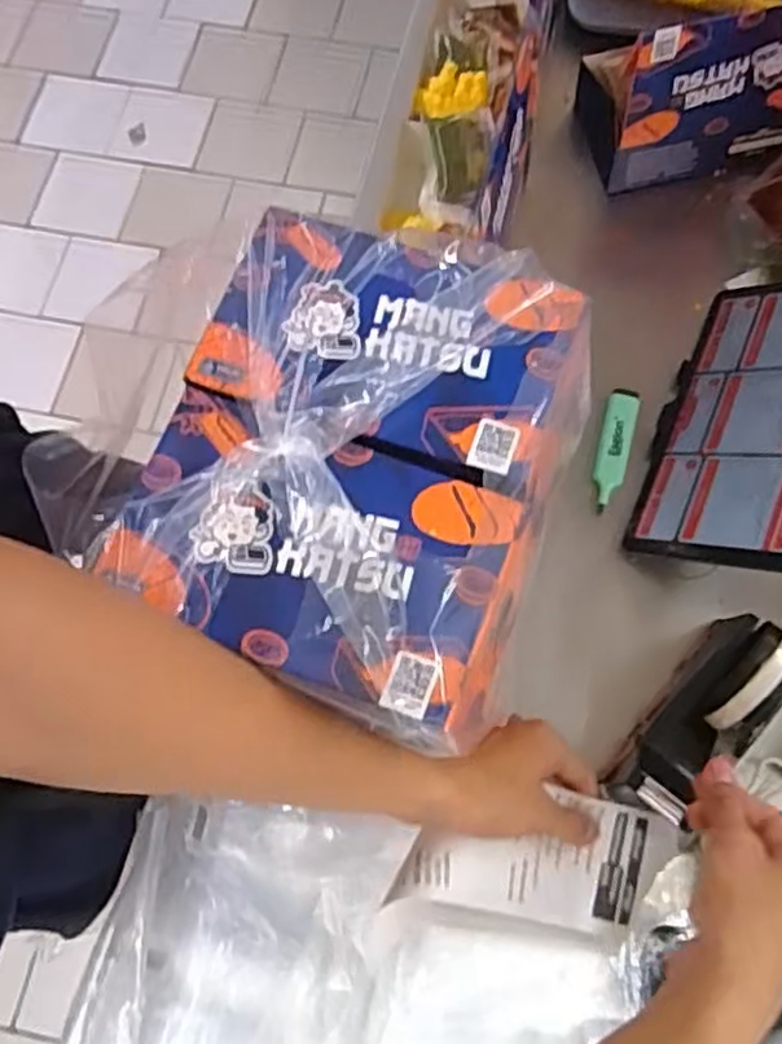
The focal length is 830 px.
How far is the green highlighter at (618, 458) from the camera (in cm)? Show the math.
Edges: (626, 389), (599, 513)
Physical span ≈ 10.2 cm
Span in the image = √((626 − 599)² + (513 − 389)²) = 127 px
Distance = focal length × physical span ÷ span in the image = 830 × 10.2 ÷ 127 = 66.7 cm
